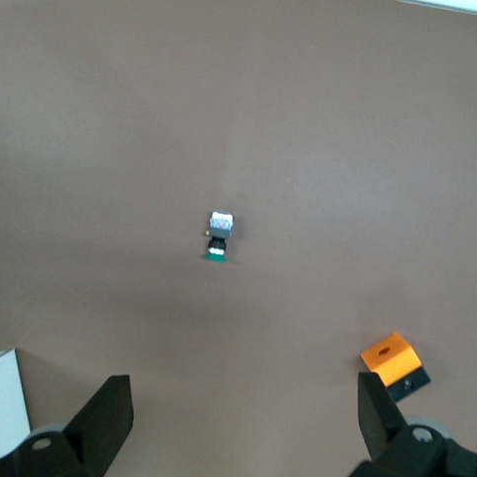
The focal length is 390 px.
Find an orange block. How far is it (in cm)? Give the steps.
Location: (391, 358)
Edges: (380, 342), (402, 378)
Apparent size = sqrt((402 - 380)^2 + (378 - 342)^2) = 42 px
Real size: about 6.8 cm
Distance = focal length * real size / apparent size = 390 * 6.8 / 42 = 63.1 cm
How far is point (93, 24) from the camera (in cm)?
61.2
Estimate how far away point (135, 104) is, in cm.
62.2
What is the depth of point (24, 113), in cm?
62.3
